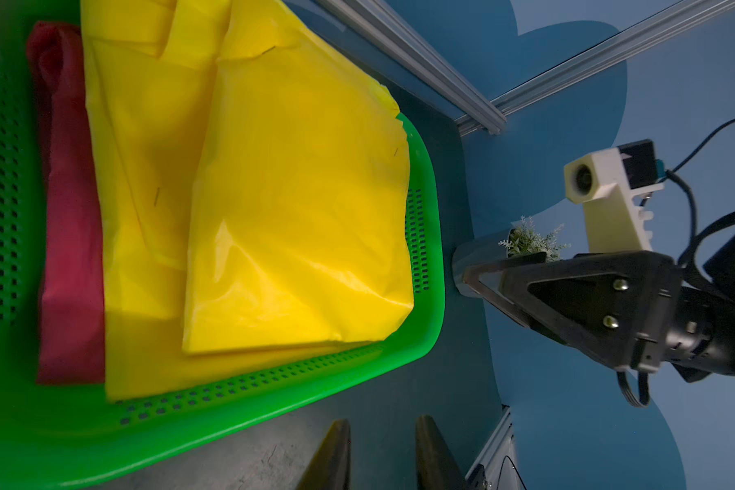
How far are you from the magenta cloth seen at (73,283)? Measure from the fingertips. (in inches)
7.6
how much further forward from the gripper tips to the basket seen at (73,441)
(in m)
0.014
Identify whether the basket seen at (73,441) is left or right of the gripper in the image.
left
